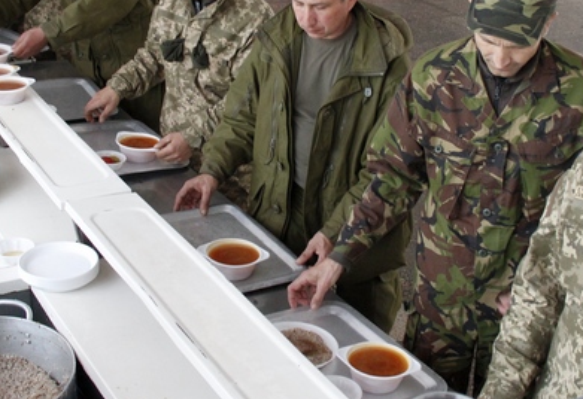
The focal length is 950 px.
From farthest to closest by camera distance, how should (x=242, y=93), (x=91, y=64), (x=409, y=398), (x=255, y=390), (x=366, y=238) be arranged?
(x=91, y=64) > (x=242, y=93) > (x=366, y=238) > (x=409, y=398) > (x=255, y=390)

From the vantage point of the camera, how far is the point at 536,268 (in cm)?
235

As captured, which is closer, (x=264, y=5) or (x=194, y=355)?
(x=194, y=355)

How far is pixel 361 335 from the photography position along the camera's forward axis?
272 cm

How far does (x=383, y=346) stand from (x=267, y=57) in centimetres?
126

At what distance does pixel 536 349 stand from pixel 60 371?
128cm

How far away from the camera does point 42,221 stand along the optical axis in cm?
337

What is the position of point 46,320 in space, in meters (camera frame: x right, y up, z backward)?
(-0.75, -0.37, -2.95)

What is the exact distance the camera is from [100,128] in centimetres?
400

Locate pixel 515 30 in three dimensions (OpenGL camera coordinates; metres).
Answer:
(0.60, 0.45, -2.50)

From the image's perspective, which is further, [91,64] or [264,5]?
[91,64]

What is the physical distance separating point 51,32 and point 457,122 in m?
2.44

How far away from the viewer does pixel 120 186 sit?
2982 millimetres

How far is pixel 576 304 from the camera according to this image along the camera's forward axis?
227cm

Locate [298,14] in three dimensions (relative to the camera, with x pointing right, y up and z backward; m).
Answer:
(0.02, 0.63, -3.17)

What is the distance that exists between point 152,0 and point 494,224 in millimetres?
2753

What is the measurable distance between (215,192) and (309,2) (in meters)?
0.82

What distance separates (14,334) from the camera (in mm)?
2748

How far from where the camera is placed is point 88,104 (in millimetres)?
4051

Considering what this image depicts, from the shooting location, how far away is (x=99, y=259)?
301 cm

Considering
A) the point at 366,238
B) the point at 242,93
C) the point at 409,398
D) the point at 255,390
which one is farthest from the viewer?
the point at 242,93

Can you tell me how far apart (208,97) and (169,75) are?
24cm

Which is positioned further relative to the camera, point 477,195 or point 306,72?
point 306,72
